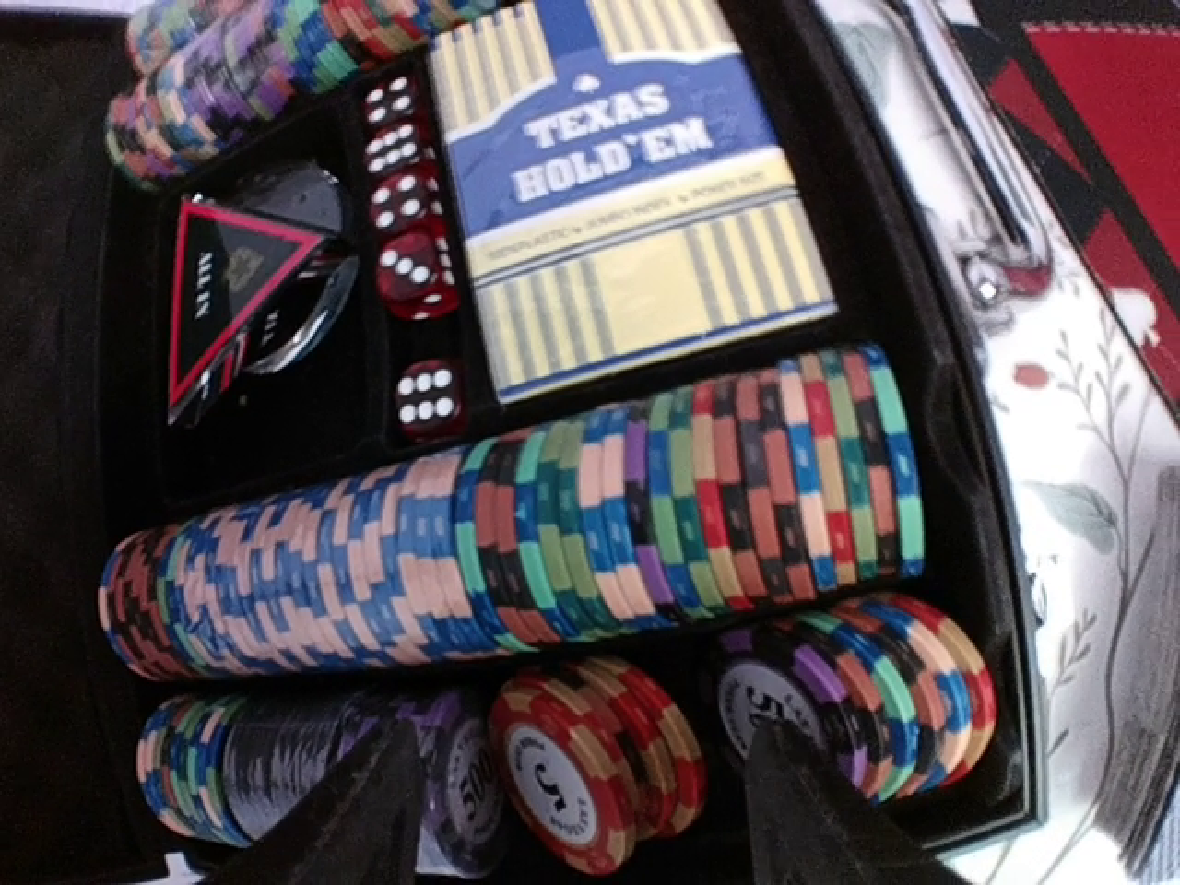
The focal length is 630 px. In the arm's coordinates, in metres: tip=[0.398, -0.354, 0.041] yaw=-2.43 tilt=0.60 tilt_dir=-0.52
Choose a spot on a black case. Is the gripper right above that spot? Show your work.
Black case: pixel (96, 469)
Where the gripper would land: (588, 751)
Gap right in the picture ≈ -0.128 m
Gap up in the picture ≈ 0.047 m
Picture right, in the arm's axes = (cos(yaw), sin(yaw)) = (cos(-2.43), sin(-2.43)) = (-0.757, -0.653)
Picture up, in the arm's axes = (-sin(yaw), cos(yaw)) = (0.653, -0.757)
Move = gap right · picture right + gap up · picture up = -0.128 · (-0.757, -0.653) + 0.047 · (0.653, -0.757) = (0.128, 0.048) m
New position = tip + move = (0.398, -0.354) + (0.128, 0.048) = (0.526, -0.306) m
Distance to move = √(0.128² + 0.048²) = 0.137 m
Lined up (within 0.02 m)? 0.137 ≥ 0.02, so no
